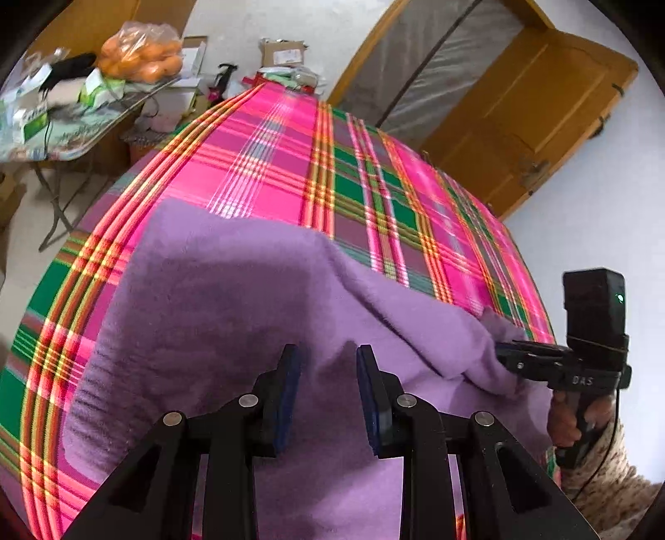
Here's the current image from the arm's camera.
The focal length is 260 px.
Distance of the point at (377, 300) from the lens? roughly 15.1 centimetres
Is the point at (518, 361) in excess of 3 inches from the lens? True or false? true
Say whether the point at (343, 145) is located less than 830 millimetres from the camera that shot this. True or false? true
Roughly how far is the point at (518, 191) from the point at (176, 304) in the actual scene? roughly 125.4 centimetres
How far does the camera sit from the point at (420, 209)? roughly 32.8 centimetres
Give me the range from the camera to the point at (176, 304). roughly 9.8 centimetres
